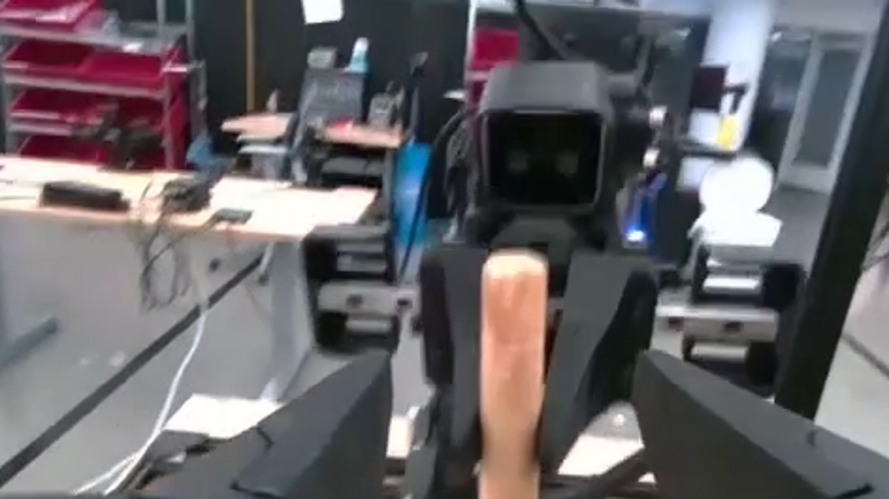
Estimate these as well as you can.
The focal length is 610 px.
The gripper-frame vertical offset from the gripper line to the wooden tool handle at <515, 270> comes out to 0.6 centimetres up.
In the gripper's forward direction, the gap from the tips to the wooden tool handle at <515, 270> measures 4.4 centimetres.
